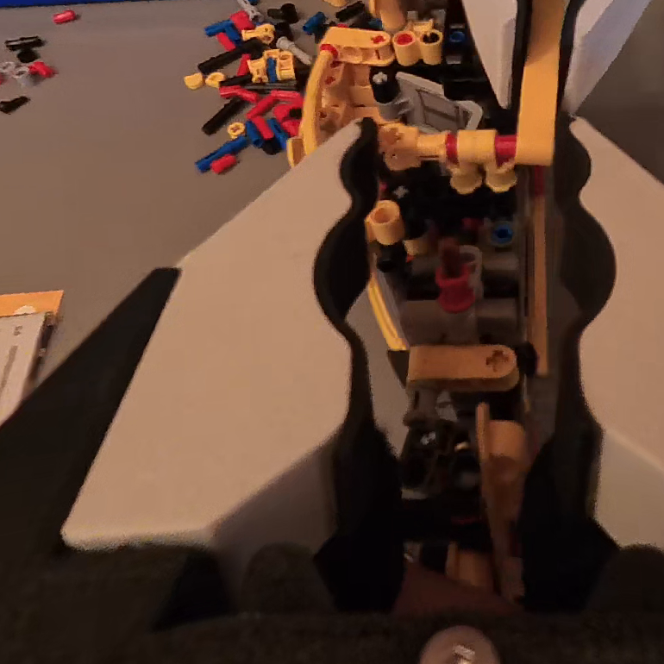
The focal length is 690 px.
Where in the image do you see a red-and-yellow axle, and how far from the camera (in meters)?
[473, 149], 0.142 meters

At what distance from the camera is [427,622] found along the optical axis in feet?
0.194

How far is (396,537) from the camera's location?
0.144 metres

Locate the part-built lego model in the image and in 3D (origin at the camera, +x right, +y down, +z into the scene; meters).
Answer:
[455,275], at (0.028, -0.013, 0.146)

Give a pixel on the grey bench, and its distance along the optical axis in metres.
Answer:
(8, 194), 0.332 metres

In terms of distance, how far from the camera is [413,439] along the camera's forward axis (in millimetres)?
152

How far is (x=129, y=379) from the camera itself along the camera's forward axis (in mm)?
86

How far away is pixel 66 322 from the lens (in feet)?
0.964

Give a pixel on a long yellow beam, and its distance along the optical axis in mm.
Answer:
(545, 6), 147 mm
